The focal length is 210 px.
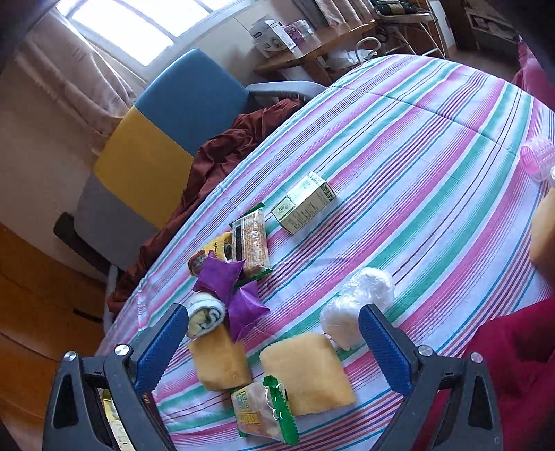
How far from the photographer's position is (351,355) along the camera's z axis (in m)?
0.154

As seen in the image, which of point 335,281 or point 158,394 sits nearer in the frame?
point 335,281

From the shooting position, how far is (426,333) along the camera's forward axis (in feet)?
0.407

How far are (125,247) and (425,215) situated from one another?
119.5 centimetres

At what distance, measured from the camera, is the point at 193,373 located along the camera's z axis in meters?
0.245

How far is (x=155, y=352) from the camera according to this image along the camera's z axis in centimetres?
7.1

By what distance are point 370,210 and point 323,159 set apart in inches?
4.60

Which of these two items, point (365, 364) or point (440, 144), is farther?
point (440, 144)

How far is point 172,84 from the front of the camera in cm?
63.9

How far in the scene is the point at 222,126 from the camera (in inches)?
31.05

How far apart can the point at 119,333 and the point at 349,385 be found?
64.4 cm

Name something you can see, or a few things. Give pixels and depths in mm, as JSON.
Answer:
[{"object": "striped bed", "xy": [433, 146], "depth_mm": 184}]

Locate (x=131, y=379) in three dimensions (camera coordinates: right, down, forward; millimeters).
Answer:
(-52, 50, 53)

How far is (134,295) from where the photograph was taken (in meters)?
0.484

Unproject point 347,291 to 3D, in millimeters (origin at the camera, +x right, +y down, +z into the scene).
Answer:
(55, 37, 149)

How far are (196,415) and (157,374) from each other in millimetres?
233

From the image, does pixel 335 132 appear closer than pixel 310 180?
No

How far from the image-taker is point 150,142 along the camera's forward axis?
0.729 meters
